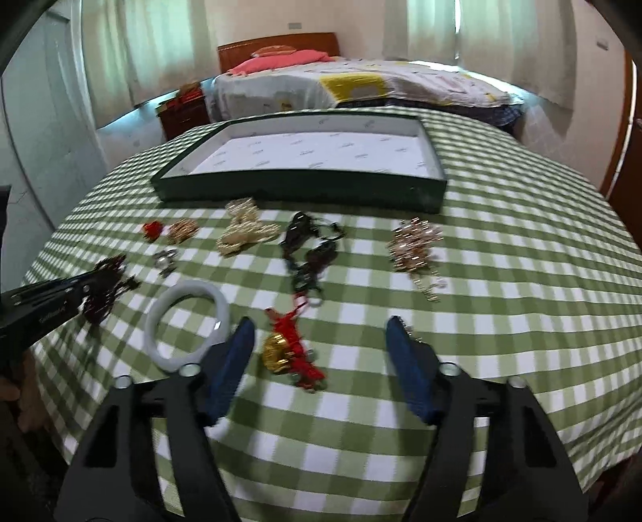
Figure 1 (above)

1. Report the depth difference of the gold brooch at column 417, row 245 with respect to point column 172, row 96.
-152.1 cm
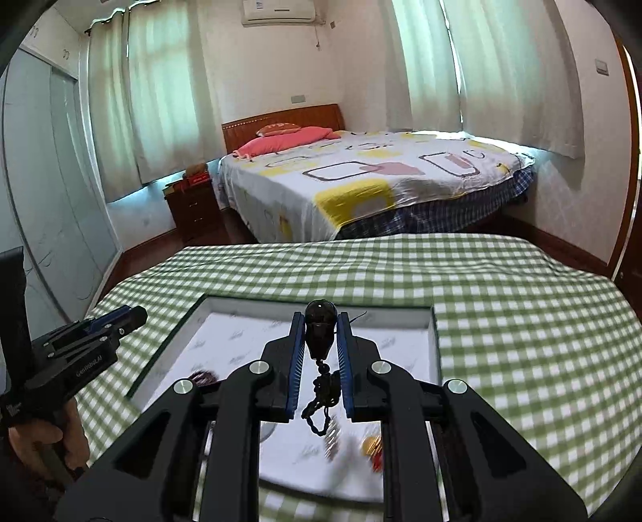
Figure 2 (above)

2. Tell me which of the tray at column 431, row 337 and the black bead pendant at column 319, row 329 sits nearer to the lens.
The black bead pendant
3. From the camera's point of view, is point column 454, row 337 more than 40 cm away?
No
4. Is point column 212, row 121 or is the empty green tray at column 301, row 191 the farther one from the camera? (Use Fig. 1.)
Point column 212, row 121
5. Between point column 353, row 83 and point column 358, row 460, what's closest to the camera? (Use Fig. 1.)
Point column 358, row 460
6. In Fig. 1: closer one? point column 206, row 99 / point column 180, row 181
Point column 180, row 181
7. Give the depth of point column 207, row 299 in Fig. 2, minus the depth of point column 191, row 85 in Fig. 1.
-123.7 cm
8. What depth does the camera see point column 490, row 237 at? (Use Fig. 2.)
43.8 cm
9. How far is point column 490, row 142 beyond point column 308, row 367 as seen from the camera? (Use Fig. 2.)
95.6 cm
